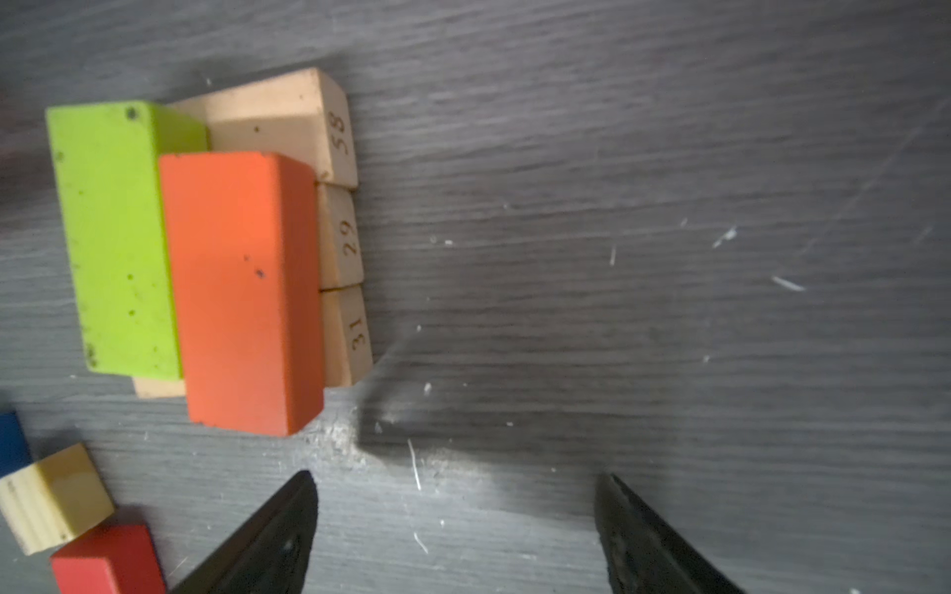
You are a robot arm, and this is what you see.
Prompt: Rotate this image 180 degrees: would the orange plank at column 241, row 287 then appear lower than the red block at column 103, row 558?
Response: Yes

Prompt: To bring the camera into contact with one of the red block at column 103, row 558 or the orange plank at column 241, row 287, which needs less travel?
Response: The orange plank

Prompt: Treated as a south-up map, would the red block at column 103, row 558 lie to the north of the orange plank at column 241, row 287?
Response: Yes

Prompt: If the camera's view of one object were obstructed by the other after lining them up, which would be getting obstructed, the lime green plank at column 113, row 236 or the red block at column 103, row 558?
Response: The red block

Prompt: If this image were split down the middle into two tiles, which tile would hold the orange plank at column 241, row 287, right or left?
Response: Left

